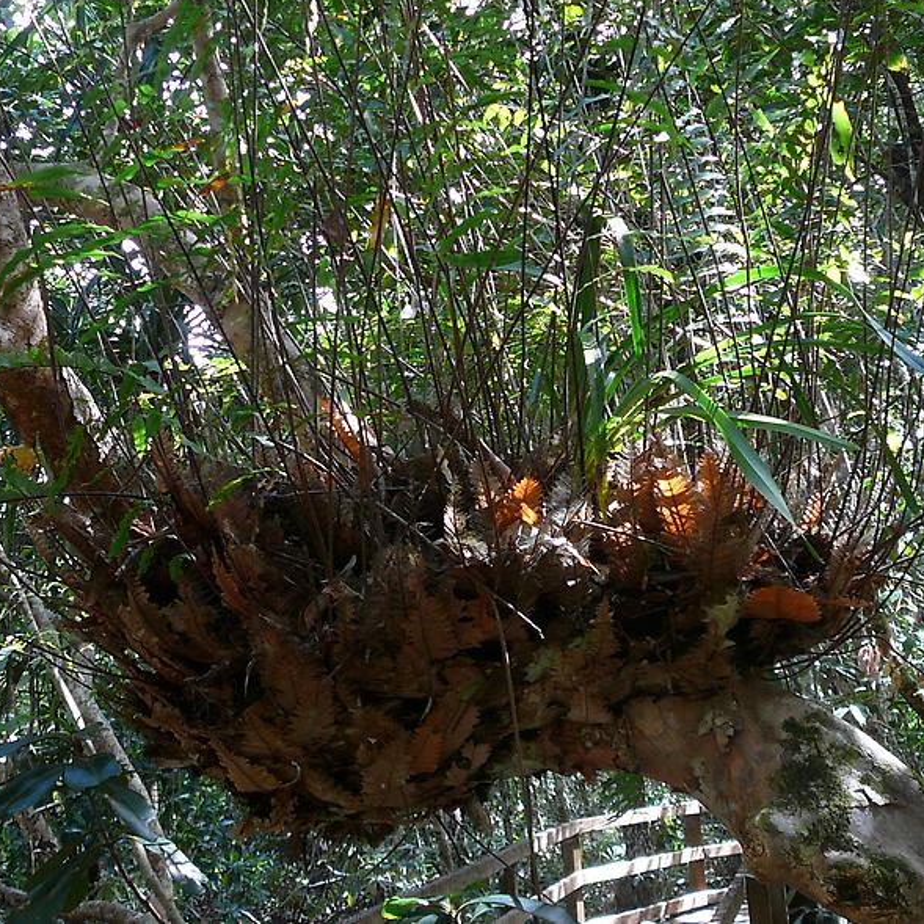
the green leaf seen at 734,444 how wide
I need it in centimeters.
I'd say 3.0 centimeters.
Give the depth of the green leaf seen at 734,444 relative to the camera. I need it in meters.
Depth: 2.322 meters.
